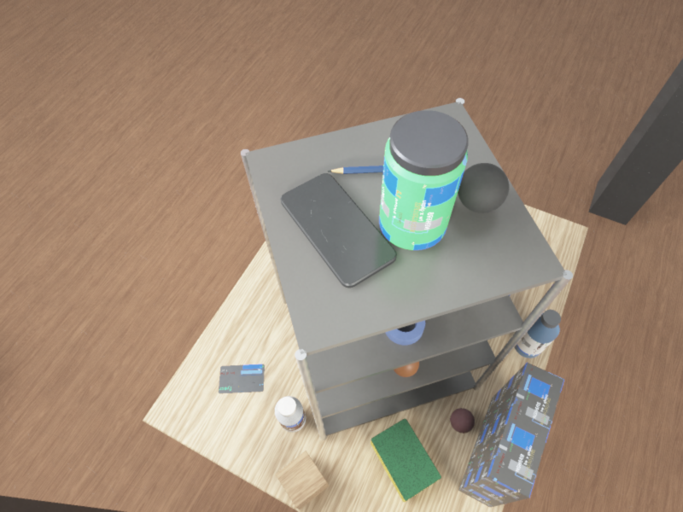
Between the ball at (x=483, y=188) and the box at (x=512, y=438), the one lying at greater depth is the box.
From where the picture was taken, the phone at (x=338, y=229) is about 555 mm away.
Seen from the camera, the bottle at (x=539, y=334) lies at a depth of 863 mm.
The distance from the camera to pixel (x=133, y=504) comes out to 1523 mm.
Of pixel (x=158, y=93) and pixel (x=528, y=293), the more remote from the camera is pixel (x=158, y=93).
The depth of pixel (x=584, y=475) is 1542 mm.
Comparing pixel (x=387, y=456) with pixel (x=336, y=119), the nearer to the camera is pixel (x=387, y=456).
